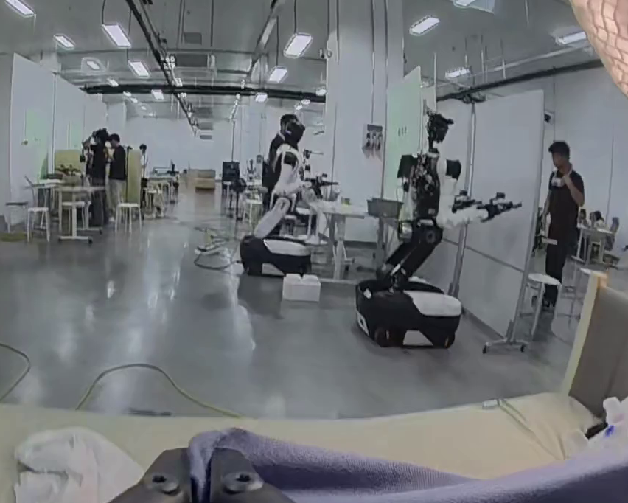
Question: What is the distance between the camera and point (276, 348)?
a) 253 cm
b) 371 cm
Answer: a

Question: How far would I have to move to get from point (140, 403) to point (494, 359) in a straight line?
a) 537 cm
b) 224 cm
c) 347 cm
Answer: b

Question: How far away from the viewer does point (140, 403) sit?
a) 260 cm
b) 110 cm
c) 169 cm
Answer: c

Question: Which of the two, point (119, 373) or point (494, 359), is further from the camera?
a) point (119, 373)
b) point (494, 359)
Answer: b

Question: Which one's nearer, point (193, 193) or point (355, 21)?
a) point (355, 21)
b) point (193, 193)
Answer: a

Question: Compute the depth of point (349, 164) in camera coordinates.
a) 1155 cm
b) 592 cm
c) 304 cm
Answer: b

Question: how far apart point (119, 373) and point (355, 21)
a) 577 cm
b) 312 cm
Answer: a

